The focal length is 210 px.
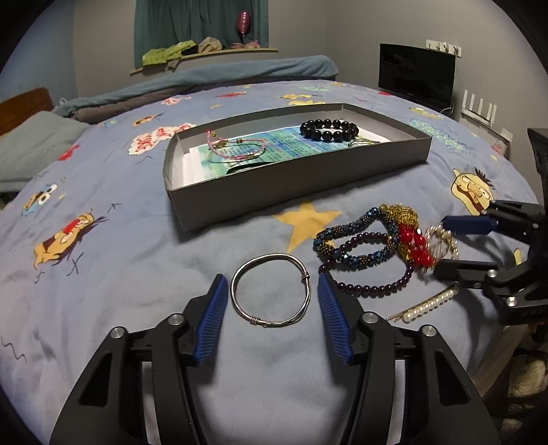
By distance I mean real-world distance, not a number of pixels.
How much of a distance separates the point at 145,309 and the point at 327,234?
5.08 inches

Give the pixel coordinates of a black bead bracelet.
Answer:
[329,129]

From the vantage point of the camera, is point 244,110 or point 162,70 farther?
point 162,70

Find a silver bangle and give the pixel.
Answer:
(271, 291)

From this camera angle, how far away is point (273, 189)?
0.153 m

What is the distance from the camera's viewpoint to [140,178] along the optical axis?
0.228 meters

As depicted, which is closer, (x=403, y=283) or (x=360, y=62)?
(x=403, y=283)

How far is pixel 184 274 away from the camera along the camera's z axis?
0.402 feet

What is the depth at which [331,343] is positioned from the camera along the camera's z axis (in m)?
0.098

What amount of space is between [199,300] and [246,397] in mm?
54

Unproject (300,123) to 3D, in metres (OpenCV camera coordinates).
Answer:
(0.044, -0.170, 0.318)

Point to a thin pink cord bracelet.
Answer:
(236, 145)

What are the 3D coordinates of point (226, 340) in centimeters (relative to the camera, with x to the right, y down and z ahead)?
(-2.5, 6.0, 9.7)

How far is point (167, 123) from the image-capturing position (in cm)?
44.0

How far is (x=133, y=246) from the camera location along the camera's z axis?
0.134 m

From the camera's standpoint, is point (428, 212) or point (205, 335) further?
point (428, 212)

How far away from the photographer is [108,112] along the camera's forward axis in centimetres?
74.3

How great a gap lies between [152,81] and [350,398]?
4.478ft

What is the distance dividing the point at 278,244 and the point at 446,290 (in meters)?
0.131

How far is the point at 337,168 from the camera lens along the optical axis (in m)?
0.163

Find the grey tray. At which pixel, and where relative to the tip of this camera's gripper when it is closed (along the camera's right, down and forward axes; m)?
[295, 185], offset (0.016, -0.066, 0.028)

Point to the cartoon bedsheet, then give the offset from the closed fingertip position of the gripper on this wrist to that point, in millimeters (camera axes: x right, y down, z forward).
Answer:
(120,267), offset (-107, -6, -13)
